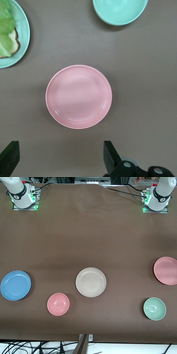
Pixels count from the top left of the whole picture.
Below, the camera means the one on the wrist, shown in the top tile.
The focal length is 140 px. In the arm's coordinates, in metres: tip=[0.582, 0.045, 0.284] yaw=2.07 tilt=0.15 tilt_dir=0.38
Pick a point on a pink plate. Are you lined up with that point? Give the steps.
Pink plate: at (78, 96)
Spot straight below the gripper: (69, 88)
Error right in the image ≈ 0.029 m
Error up in the image ≈ -0.027 m
Image right, in the arm's axes = (cos(yaw), sin(yaw)) = (cos(2.07), sin(2.07)) = (-0.479, 0.878)
Image up, in the arm's axes = (-sin(yaw), cos(yaw)) = (-0.878, -0.479)
Move = error right × image right + error up × image up = 0.029 × (-0.479, 0.878) + (-0.027) × (-0.878, -0.479) = (0.010, 0.038) m
New position = tip + move = (0.582, 0.045) + (0.010, 0.038) = (0.592, 0.083) m
Distance to move = √(0.010² + 0.038²) = 0.039 m
Lined up (within 0.02 m)? 0.039 ≥ 0.02, so no
